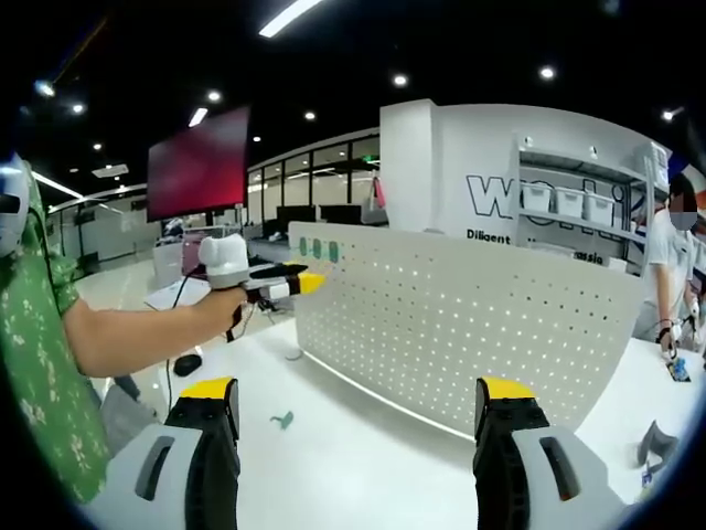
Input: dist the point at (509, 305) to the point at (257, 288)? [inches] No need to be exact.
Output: 14
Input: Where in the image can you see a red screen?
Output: (199, 163)
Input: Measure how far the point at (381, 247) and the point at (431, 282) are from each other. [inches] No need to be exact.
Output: 4
